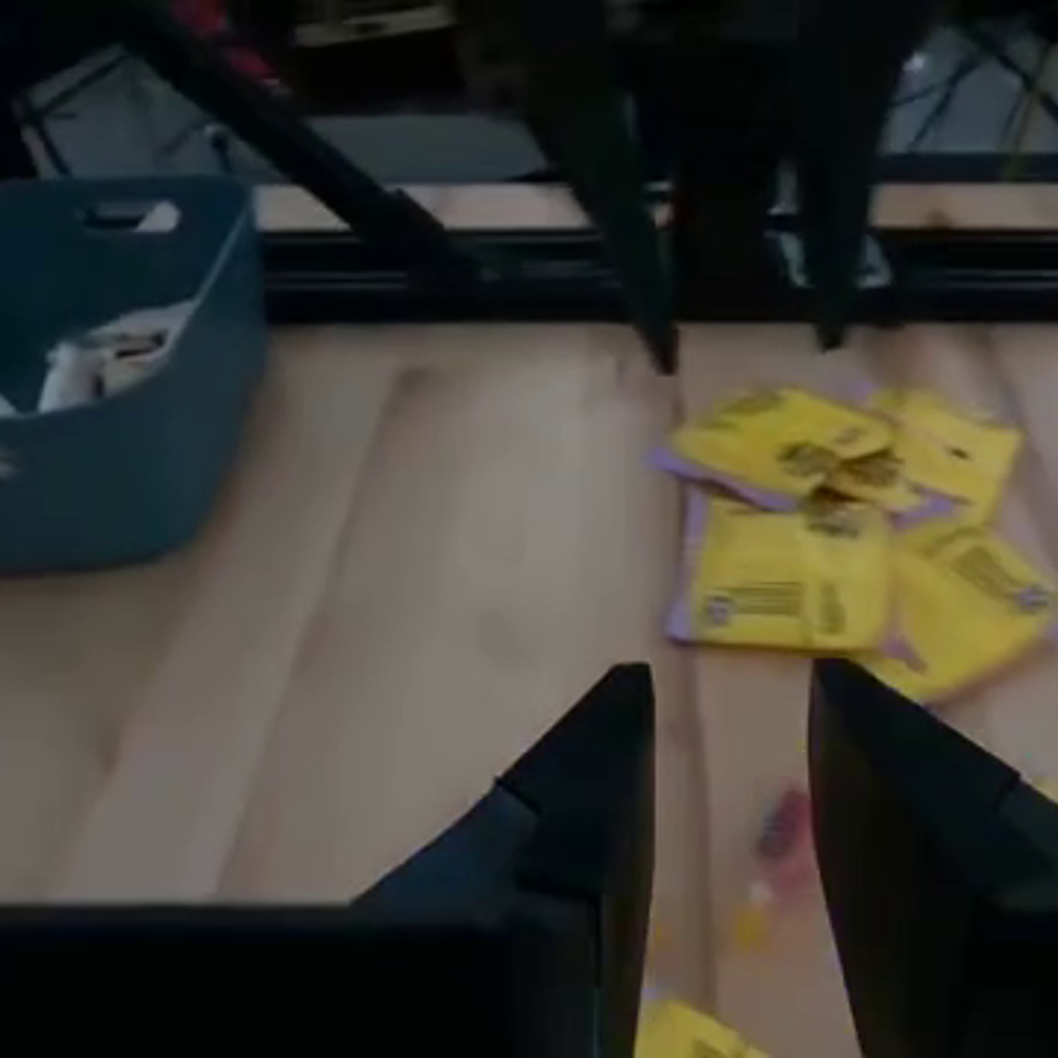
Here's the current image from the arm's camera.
Going by the picture, should the colourful packet @ (977, 603) be shifted left or right to make it less off-centre? -> left
If the colourful packet @ (977, 603) got shoved toward the yellow packet @ (789, 568), would it move to the right from the camera's view? -> no
